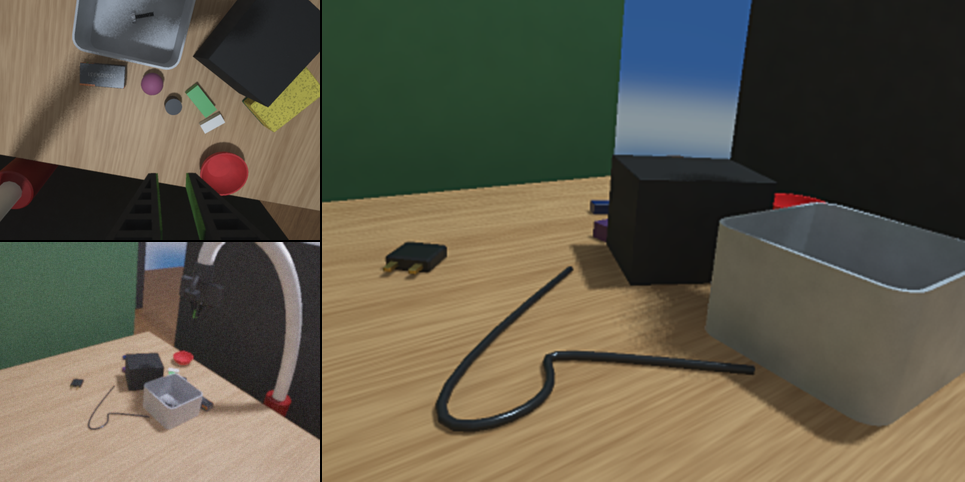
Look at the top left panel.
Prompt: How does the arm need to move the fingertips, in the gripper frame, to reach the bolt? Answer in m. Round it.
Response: 0.02 meters left; 0.10 meters up; 0.29 meters forward

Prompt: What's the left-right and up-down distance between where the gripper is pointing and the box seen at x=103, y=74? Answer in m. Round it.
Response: 0.09 meters left; 0.00 meters up

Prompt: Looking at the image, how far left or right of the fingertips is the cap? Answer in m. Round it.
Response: 0.04 meters right

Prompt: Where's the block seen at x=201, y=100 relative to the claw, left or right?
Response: right

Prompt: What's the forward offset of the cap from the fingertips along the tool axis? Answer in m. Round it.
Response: ~0.28 meters

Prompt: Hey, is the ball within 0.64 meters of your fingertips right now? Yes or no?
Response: yes

